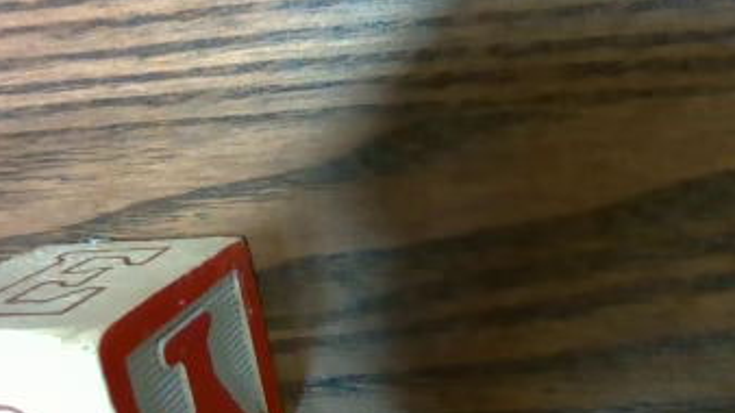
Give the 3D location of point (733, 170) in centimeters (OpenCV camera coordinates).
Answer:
(3.8, -0.4, 7.0)

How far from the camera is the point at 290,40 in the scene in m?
0.082

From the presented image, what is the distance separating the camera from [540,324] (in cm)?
8.1

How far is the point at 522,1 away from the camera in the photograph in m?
0.073

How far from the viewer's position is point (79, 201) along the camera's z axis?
0.097 meters

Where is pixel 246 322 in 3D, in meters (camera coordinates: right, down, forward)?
(-0.015, 0.014, 0.088)

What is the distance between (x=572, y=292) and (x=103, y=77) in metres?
0.062

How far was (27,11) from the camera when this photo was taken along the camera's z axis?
0.301ft

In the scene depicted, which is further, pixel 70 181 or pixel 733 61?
pixel 70 181

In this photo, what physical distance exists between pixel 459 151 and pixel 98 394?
1.73 inches

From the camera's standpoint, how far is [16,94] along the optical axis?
96 millimetres

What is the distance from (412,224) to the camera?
0.273 ft

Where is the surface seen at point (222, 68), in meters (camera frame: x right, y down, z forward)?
(-0.017, -0.016, 0.086)

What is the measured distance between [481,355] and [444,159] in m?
0.024

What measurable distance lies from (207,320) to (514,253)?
0.116 feet

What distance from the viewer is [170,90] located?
8.9cm

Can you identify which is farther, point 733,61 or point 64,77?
point 64,77

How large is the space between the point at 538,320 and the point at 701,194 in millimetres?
23

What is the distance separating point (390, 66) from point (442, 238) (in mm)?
20

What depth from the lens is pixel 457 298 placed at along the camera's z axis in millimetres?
84

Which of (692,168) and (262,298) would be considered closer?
(692,168)
